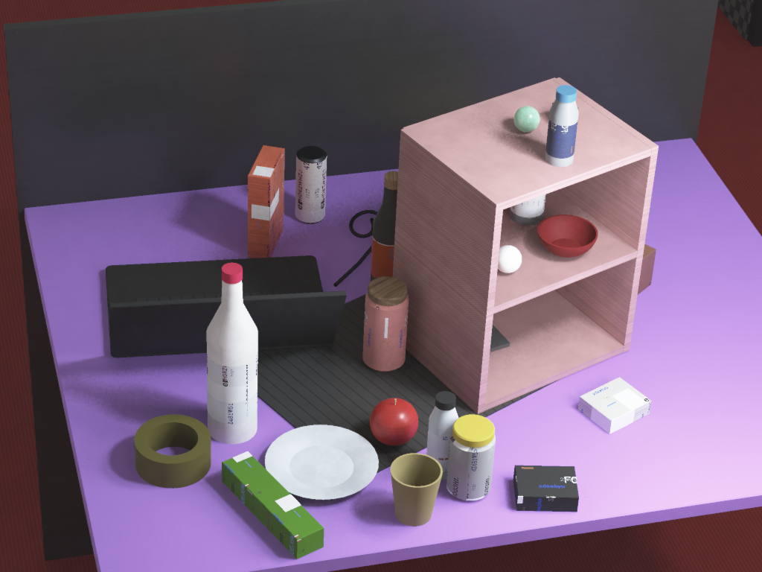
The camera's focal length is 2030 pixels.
Let me check the distance from the laptop at 196,316 to the ball at 509,259. Answer in a sentence.
=> The direct distance between the laptop at 196,316 and the ball at 509,259 works out to 0.49 meters.
the depth at the spot at pixel 524,543? Answer in a sentence.
=> From the lens, the spot at pixel 524,543 is about 4.18 meters away.
From this vantage point, how far off is the laptop at 196,316? Answer in a sentence.
=> In camera coordinates, the laptop at 196,316 has a depth of 3.10 meters.
If I'm looking through this camera, how far away is the spot at pixel 368,186? Answer in a sentence.
=> The distance between the lens and the spot at pixel 368,186 is 3.68 meters.
Can you tell me whether the ball at 509,259 or the spot at pixel 525,53 is closer to the camera? Answer in a sentence.
=> Comparing the ball at 509,259 and the spot at pixel 525,53, the smaller distance from the camera belongs to the ball at 509,259.
What distance separates the spot at pixel 689,348 from the camera? Answer in a sentence.
=> The spot at pixel 689,348 lies at roughly 3.33 meters from the camera.
Check: the spot at pixel 418,393 nearer than 6 meters to camera? Answer yes or no.
=> Yes
